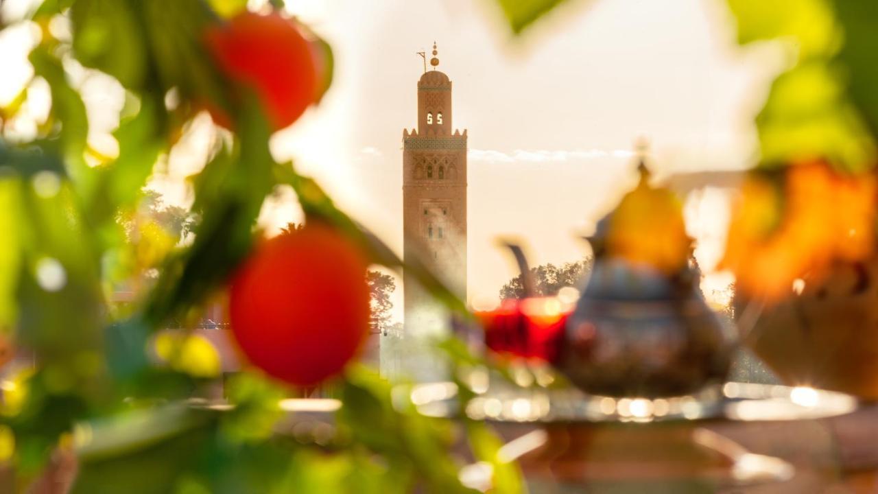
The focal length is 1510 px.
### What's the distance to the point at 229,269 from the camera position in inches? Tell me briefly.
Approximately 23.2 inches.

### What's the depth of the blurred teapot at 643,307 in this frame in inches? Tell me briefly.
Roughly 66.5 inches.

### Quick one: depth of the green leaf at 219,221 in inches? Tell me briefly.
It's about 23.3 inches away.

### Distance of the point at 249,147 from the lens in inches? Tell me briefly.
Depth: 23.0 inches.

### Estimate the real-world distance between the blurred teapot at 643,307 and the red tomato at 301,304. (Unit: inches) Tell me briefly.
Best guess: 44.8 inches.

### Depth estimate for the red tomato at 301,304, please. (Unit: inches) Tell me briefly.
The red tomato at 301,304 sits about 23.2 inches away.

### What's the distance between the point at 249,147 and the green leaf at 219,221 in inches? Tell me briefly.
Straight line: 1.2 inches.

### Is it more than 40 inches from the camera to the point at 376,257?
No

